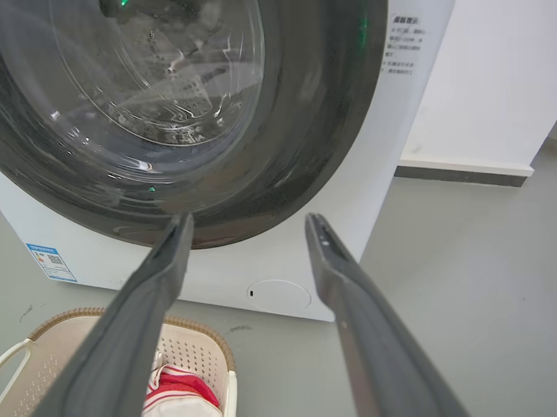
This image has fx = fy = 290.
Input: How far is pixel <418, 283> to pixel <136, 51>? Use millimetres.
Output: 703
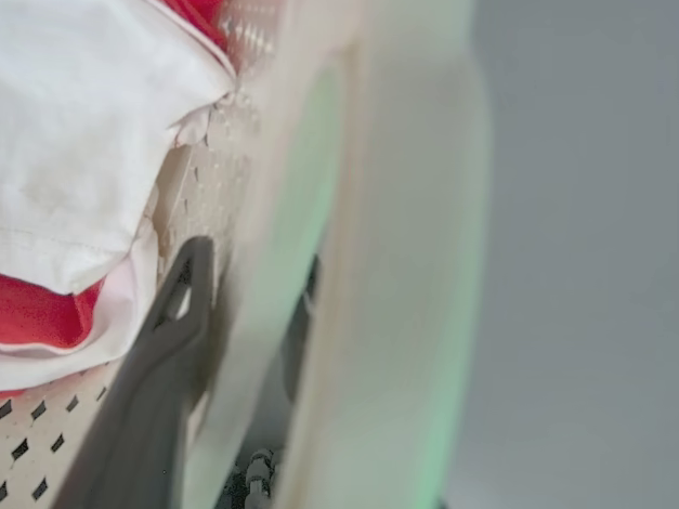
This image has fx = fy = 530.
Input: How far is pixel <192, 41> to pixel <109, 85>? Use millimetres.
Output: 31
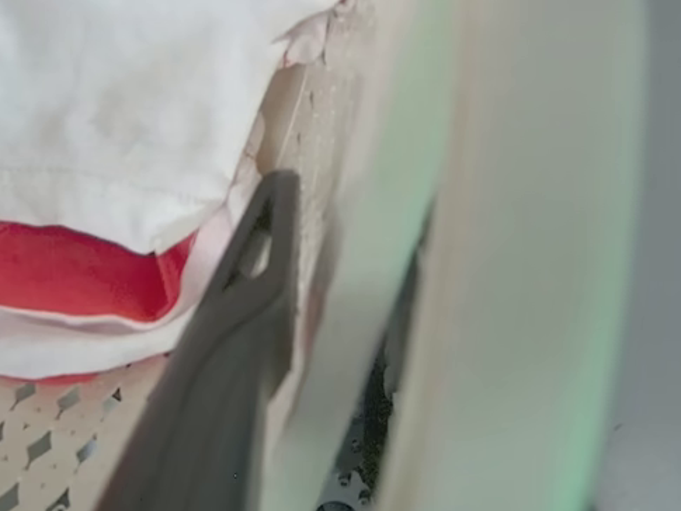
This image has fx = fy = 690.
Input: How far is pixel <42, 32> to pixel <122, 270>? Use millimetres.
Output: 71
